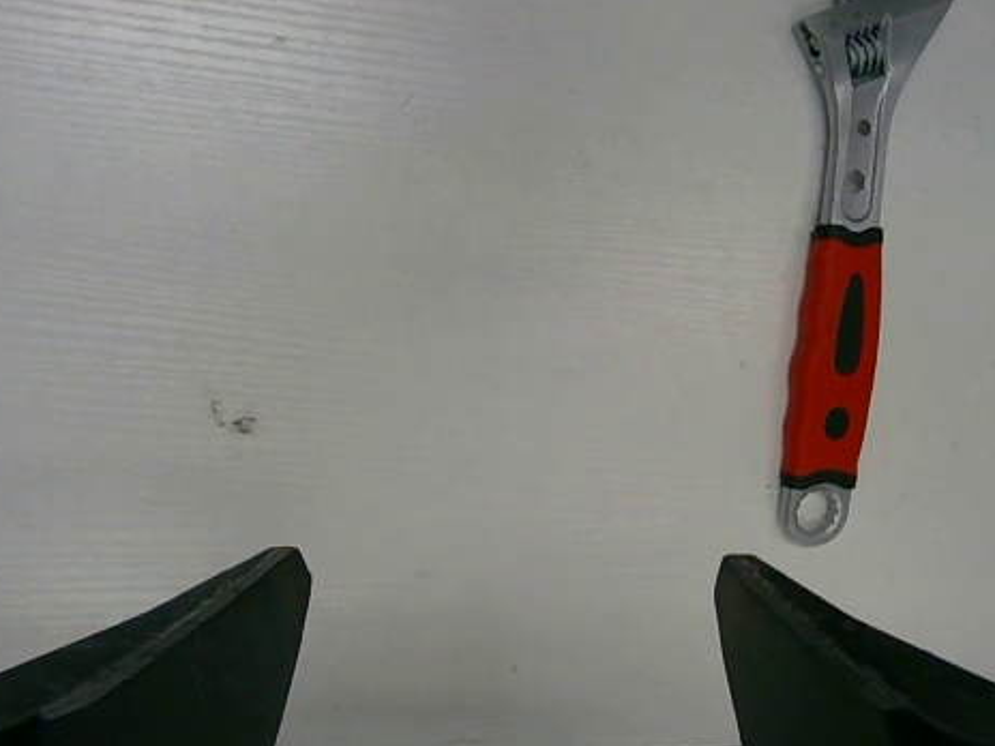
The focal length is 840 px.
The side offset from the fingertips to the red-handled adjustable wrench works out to 5.0 inches to the right.
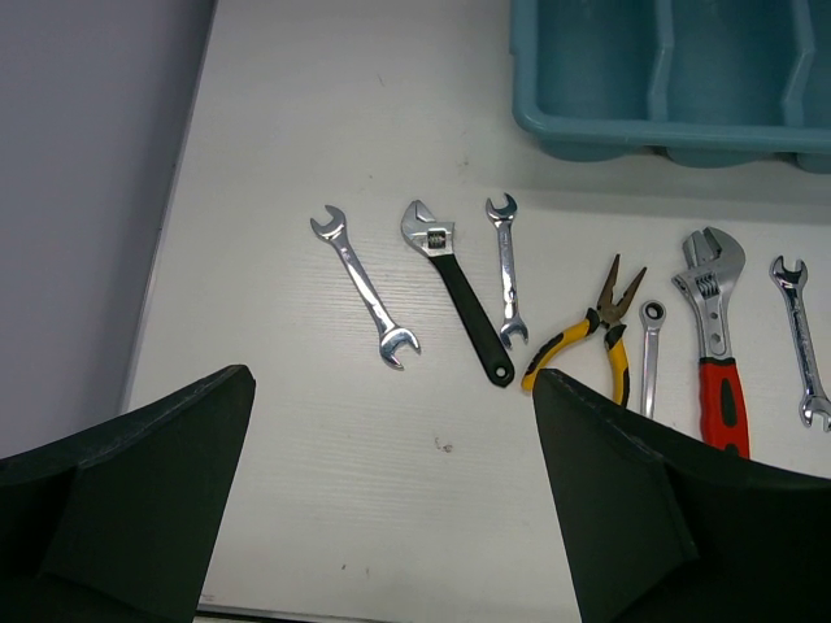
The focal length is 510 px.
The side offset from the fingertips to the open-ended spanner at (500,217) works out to 3.5 inches to the right.
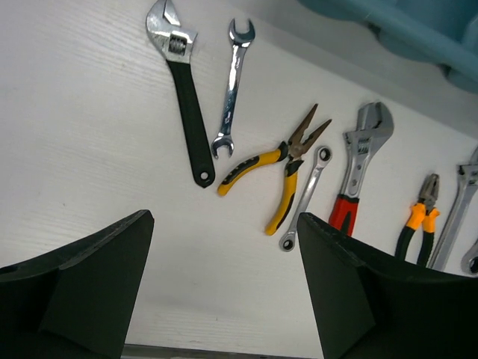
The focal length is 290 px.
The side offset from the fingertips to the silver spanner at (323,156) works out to 4.4 inches to the right.
